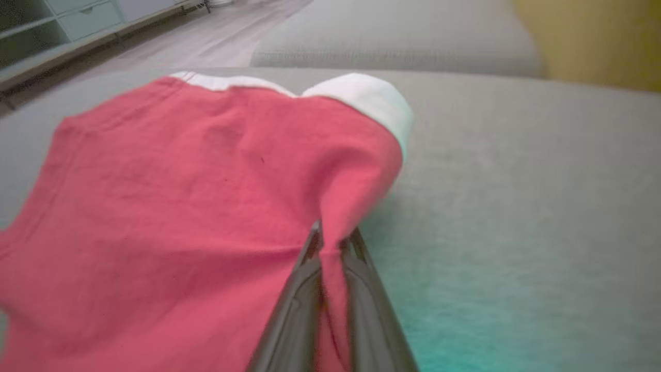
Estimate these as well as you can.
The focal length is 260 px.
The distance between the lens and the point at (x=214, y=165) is 0.139 m.
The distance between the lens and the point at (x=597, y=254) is 0.109 m.
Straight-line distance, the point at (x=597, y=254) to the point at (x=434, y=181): 0.079 m.
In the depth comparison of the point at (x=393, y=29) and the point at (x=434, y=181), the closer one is the point at (x=434, y=181).
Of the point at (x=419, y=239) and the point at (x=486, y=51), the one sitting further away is the point at (x=486, y=51).
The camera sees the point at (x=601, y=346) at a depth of 0.087 m.
